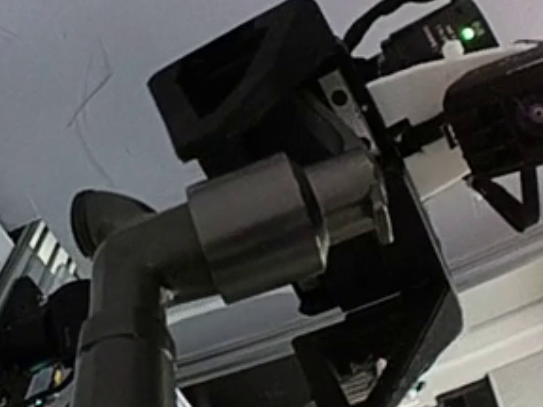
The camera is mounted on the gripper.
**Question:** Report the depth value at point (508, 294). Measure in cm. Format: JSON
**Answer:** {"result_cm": 573.9}

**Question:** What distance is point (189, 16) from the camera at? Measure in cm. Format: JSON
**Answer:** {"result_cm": 66.7}

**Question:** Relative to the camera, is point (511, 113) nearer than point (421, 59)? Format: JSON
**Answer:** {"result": true}

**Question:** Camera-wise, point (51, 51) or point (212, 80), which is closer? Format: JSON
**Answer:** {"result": "point (212, 80)"}

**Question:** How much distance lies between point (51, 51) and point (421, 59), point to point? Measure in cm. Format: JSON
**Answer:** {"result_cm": 51.5}

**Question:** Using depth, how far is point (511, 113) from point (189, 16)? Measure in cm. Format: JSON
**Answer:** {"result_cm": 51.8}

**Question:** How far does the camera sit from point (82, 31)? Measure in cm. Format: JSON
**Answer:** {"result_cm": 66.8}

